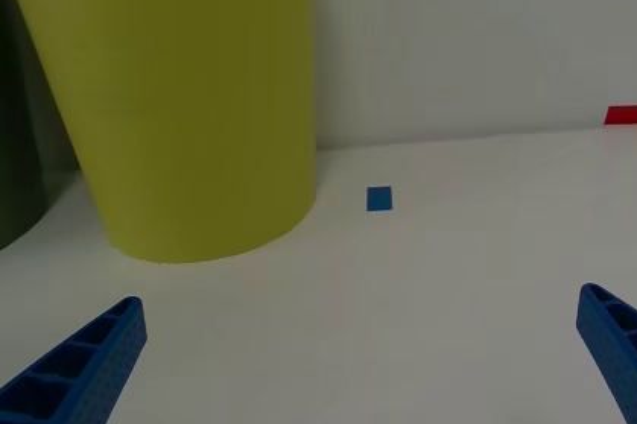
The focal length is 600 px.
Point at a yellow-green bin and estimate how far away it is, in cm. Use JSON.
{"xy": [181, 66], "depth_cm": 33.8}
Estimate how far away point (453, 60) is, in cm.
53.0
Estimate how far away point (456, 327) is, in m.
0.32
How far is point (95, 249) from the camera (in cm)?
41.3
